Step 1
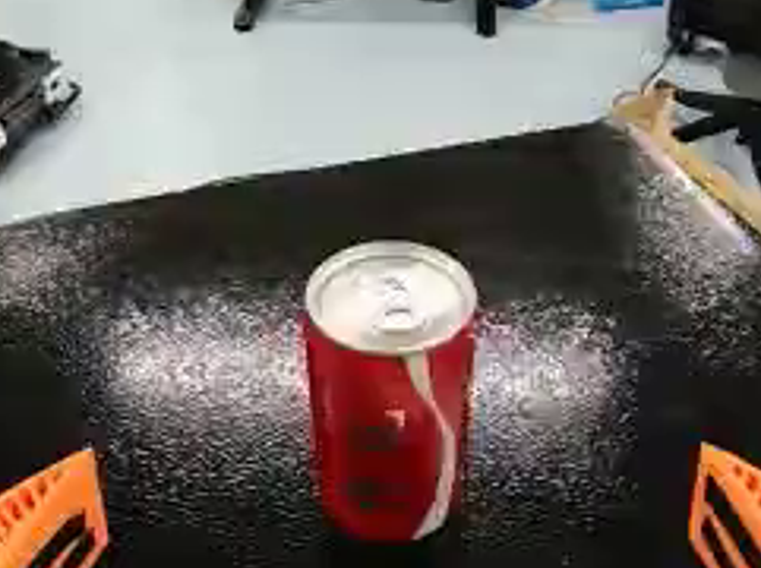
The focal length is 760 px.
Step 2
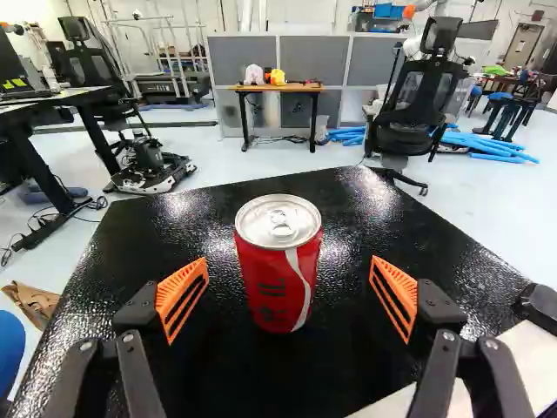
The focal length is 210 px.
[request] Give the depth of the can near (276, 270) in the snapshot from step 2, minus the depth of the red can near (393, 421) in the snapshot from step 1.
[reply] -117 mm
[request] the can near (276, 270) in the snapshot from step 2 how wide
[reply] 49 mm
